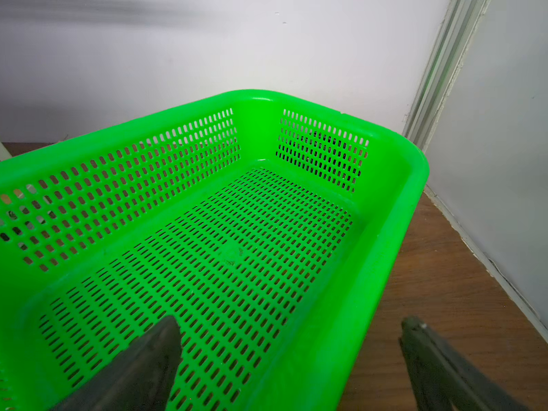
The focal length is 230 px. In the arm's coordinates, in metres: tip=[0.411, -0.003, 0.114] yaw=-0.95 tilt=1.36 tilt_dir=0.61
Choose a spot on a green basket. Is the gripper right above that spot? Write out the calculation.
Green basket: pixel (226, 213)
Going straight down, the gripper lands at: (282, 401)
Offset right in the picture ≈ -0.072 m
Offset up in the picture ≈ 0.164 m
Picture right, in the arm's axes = (cos(yaw), sin(yaw)) = (cos(-0.95), sin(-0.95)) = (0.582, -0.813)
Picture up, in the arm's axes = (-sin(yaw), cos(yaw)) = (0.813, 0.582)
Move = offset right × picture right + offset up × picture up = -0.072 × (0.582, -0.813) + 0.164 × (0.813, 0.582) = (0.091, 0.154) m
Target = tip + move = (0.411, -0.003) + (0.091, 0.154) = (0.502, 0.151) m
Distance to move = √(0.091² + 0.154²) = 0.179 m
Lined up (within 0.02 m)? 0.179 ≥ 0.02, so no
